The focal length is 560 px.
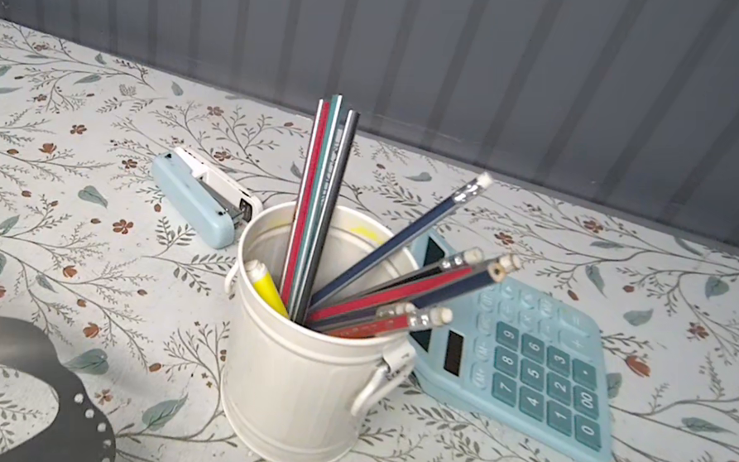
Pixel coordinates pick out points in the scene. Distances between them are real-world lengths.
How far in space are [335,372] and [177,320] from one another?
0.15m

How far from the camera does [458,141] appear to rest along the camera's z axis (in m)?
0.64

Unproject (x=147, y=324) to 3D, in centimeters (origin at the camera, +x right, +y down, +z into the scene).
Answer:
(-15.5, 6.3, 36.7)

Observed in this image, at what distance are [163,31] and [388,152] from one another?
0.978 feet

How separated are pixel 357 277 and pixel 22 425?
0.21 metres

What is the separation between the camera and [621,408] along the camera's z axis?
0.44 metres

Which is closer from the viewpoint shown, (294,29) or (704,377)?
(704,377)

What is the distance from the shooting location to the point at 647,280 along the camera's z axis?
21.63 inches

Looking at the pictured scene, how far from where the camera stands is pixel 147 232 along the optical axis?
42.6 centimetres

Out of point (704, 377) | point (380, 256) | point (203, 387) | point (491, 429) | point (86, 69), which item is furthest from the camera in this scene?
point (86, 69)

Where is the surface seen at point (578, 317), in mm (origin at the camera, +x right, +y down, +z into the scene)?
(139, 57, 469)

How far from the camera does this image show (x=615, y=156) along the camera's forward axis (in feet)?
2.04

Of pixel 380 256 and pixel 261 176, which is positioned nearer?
pixel 380 256

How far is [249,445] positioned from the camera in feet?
1.09

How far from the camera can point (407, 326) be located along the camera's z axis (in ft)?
0.82

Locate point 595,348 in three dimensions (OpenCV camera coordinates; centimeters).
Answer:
(14.6, 7.6, 45.7)

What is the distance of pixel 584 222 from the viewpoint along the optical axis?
1.931 ft

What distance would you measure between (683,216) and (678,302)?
5.26 inches

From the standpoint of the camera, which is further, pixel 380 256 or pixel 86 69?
pixel 86 69

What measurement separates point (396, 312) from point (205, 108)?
1.290 ft

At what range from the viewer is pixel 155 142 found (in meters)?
0.51

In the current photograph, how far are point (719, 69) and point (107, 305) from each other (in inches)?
20.74

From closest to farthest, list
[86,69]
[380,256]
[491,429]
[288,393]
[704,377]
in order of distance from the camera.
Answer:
1. [288,393]
2. [380,256]
3. [491,429]
4. [704,377]
5. [86,69]
